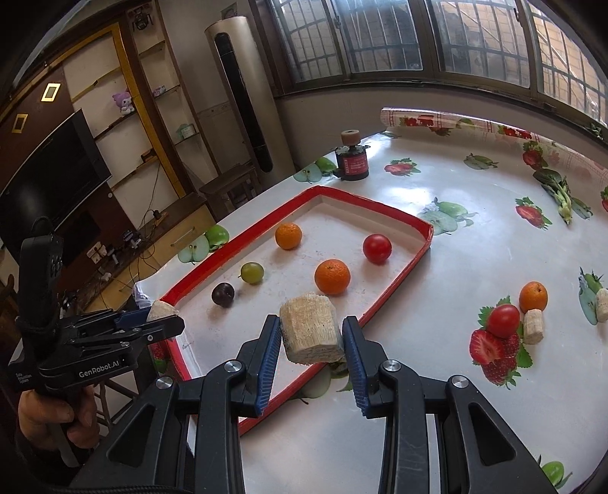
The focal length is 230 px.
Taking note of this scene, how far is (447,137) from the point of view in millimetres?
456

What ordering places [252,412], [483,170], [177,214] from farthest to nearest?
[177,214], [483,170], [252,412]

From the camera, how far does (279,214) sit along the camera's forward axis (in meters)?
0.342

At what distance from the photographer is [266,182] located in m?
2.075

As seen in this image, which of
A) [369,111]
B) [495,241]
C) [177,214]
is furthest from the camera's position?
[177,214]

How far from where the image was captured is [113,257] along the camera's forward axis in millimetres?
1350

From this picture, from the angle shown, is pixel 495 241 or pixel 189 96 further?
pixel 189 96

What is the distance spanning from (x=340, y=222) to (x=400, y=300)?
0.491ft

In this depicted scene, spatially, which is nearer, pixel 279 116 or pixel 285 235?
pixel 285 235

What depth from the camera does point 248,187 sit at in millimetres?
1768

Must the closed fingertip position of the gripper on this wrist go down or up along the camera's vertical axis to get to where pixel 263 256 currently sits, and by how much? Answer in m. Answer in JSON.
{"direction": "up", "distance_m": 0.044}

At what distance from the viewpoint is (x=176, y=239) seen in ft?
5.204

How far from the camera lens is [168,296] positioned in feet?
0.873

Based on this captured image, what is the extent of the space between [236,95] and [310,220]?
178.3 centimetres

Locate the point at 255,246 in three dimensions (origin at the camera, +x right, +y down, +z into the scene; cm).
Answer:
(-7.9, -2.3, 33.1)

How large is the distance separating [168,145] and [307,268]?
1.955m

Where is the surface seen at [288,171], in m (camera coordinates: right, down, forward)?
(-0.198, -0.842, 2.065)

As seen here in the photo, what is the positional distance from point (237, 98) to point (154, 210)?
1.201 meters

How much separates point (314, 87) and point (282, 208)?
1.852m

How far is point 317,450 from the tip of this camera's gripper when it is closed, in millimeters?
112

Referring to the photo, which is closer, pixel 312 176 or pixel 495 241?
pixel 495 241

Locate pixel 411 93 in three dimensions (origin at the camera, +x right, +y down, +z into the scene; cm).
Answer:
(59.6, -98.8, 101.5)

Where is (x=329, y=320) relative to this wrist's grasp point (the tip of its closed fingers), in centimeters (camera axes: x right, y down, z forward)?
(0.8, -0.8, -1.9)

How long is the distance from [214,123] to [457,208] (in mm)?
2173

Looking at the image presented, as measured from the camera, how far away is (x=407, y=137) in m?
0.524

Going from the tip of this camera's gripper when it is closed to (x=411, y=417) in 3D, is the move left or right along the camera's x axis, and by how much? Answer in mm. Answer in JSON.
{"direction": "right", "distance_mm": 27}

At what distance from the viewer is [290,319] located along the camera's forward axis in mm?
112
